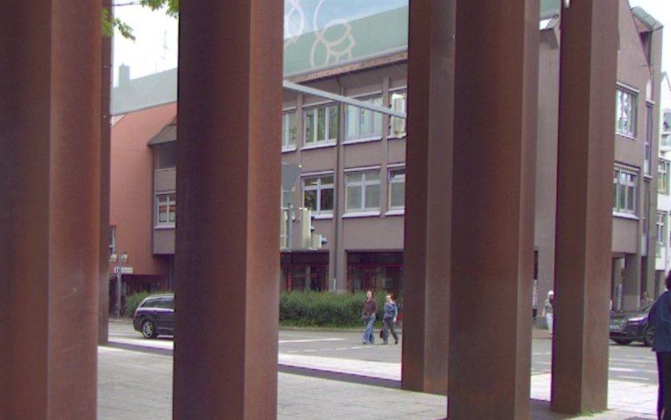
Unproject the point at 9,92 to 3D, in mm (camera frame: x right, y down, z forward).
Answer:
(-1933, -691, 4663)

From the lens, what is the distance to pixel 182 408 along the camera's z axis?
19.4ft

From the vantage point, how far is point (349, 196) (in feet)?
139

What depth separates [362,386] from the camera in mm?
11212

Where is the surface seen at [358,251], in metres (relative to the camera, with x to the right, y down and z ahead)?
(1.11, 2.17, 44.46)

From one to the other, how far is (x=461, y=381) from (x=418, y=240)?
2.68 m

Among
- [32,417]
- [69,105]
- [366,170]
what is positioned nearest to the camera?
[69,105]

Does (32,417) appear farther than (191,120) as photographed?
Yes

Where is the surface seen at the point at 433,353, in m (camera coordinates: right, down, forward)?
(1.26, 1.85, 11.23)

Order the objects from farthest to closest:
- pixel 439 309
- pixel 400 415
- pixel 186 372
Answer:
pixel 439 309, pixel 400 415, pixel 186 372

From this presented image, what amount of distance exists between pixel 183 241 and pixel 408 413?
13.4ft

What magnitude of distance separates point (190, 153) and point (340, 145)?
3631 cm

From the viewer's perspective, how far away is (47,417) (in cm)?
785

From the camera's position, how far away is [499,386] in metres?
8.82

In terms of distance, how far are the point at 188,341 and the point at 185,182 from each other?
114cm

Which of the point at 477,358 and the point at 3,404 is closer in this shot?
the point at 3,404

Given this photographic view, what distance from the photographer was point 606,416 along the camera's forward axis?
956 cm

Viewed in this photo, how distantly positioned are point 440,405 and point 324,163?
3347 cm

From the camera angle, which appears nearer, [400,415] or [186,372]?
[186,372]

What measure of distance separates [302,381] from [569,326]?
11.4ft

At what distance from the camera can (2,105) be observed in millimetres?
4684

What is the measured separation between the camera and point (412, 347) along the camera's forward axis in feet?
37.1

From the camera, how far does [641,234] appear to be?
42520mm
